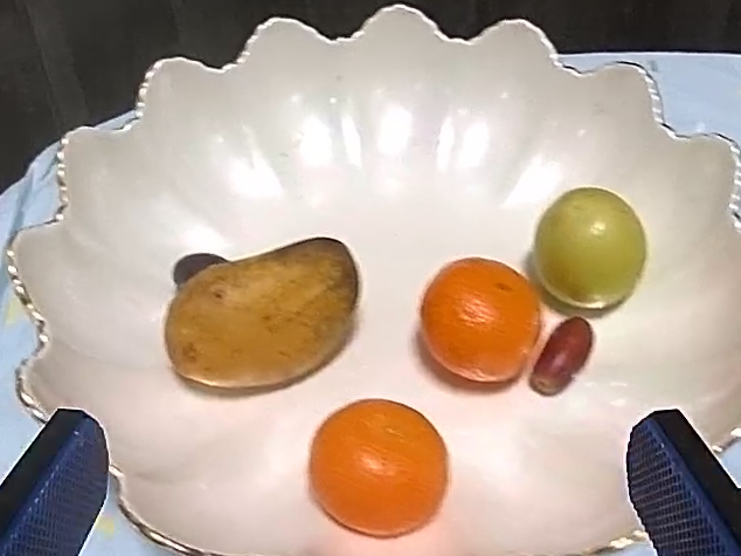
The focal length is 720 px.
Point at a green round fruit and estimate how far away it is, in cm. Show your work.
Location: (593, 241)
Endpoints: (590, 187), (590, 308)
Apparent span = 308 - 187 = 121 px
Physical span: about 4.8 cm
Depth = focal length * physical span / apparent span = 720 * 4.8 / 121 = 28.6 cm
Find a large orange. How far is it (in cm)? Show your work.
Location: (378, 458)
Endpoints: (309, 468), (448, 468)
Apparent span = 448 - 309 = 139 px
Physical span: about 4.3 cm
Depth = focal length * physical span / apparent span = 720 * 4.3 / 139 = 22.3 cm
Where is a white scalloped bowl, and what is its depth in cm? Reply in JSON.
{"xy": [417, 146], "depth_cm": 35.5}
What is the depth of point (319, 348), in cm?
26.0
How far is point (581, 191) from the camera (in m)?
0.28
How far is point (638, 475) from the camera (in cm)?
10.6
